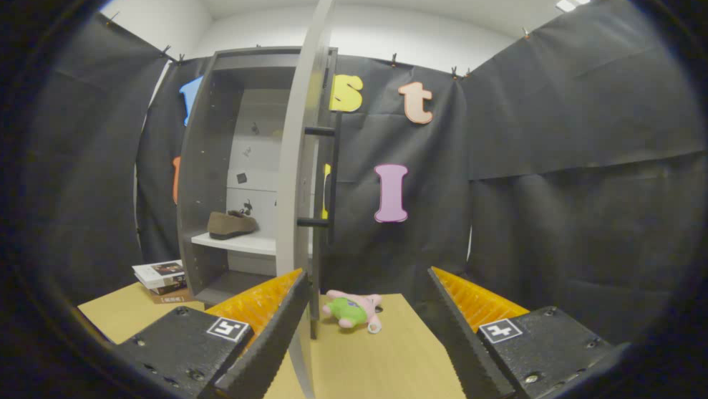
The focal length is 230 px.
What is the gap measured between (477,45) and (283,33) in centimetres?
153.6

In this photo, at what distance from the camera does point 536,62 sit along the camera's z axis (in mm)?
560

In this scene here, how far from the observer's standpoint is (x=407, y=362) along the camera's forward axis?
1.601 feet

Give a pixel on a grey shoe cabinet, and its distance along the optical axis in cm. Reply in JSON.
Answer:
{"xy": [216, 157], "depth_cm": 69.4}

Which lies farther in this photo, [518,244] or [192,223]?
[518,244]

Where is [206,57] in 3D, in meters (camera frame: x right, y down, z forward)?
(-0.919, -0.960, 0.949)

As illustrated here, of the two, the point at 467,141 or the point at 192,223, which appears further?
the point at 467,141

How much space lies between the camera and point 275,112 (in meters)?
0.821

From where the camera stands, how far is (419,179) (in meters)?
1.164

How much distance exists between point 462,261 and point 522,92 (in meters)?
1.051

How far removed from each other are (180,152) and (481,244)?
1.641m

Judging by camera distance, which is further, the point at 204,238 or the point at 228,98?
the point at 228,98

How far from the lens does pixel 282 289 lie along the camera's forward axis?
0.126 metres

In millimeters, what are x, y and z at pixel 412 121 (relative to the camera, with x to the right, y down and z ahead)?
(308, -472, 1151)

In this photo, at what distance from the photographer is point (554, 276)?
0.576 metres

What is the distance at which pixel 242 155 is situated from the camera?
0.805 m

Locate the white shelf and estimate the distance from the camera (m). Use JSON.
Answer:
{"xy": [237, 243], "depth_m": 0.587}

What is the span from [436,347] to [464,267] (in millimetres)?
751

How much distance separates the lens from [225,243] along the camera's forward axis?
565 millimetres

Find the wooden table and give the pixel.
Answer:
(372, 365)

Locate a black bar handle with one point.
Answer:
[331, 179]
